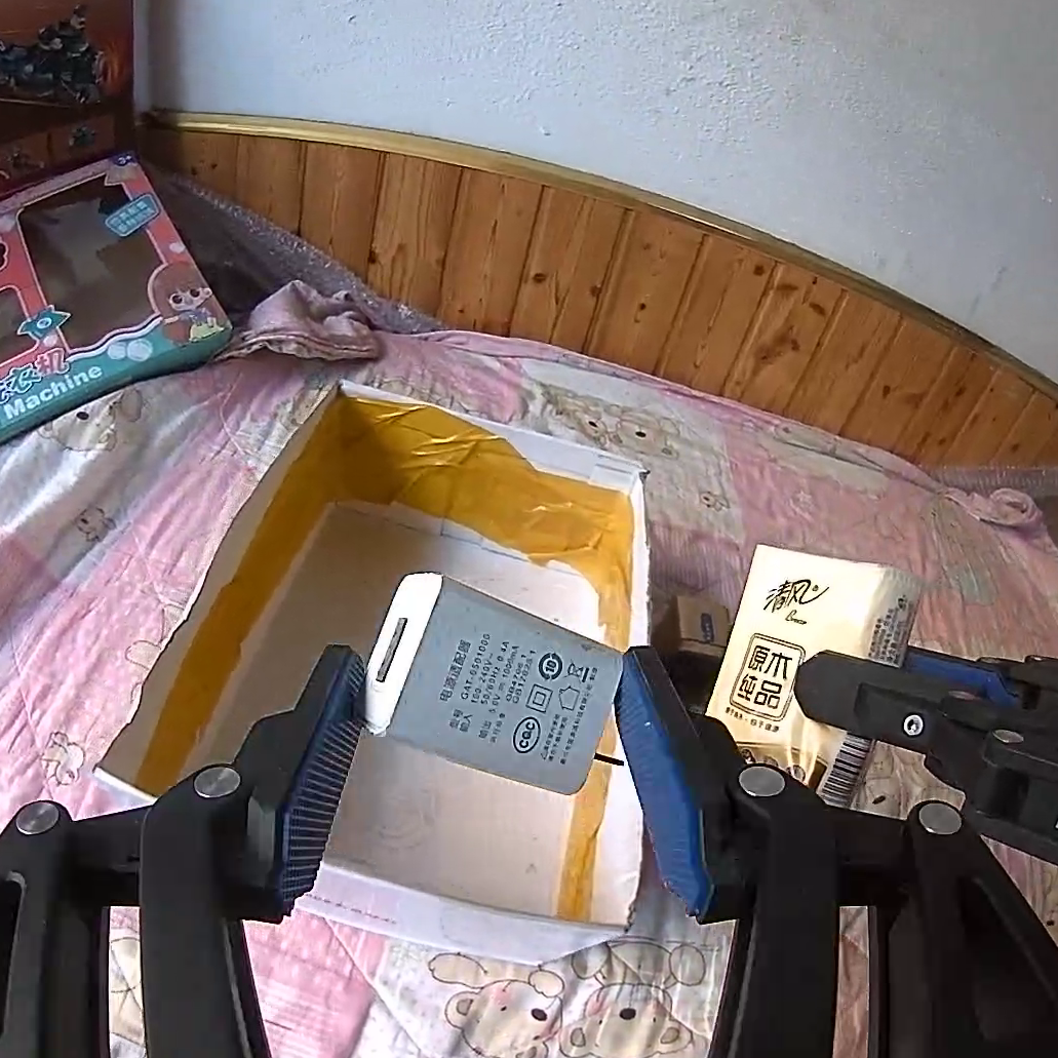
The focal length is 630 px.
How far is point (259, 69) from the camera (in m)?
0.57
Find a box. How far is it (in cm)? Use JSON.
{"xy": [243, 613], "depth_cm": 36.1}
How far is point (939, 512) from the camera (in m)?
0.71
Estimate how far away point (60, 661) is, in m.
0.35
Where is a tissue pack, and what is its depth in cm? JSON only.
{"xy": [808, 638], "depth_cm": 15.4}
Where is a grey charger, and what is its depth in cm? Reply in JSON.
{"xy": [490, 684], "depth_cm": 10.5}
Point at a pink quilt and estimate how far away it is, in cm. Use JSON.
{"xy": [7, 592], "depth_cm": 35.5}
